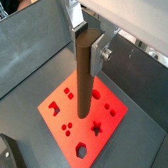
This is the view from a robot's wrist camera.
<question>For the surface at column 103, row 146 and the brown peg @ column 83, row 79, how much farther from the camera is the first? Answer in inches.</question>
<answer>8.1 inches</answer>
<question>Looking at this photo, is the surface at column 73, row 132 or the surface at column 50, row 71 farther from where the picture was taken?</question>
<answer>The surface at column 50, row 71</answer>
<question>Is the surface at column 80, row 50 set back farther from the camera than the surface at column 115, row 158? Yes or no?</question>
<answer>No</answer>
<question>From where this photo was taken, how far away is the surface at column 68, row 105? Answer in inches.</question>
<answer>14.5 inches</answer>
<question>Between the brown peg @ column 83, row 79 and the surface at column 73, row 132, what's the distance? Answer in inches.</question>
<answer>8.6 inches</answer>
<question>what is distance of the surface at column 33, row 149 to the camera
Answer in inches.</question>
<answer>14.0 inches</answer>
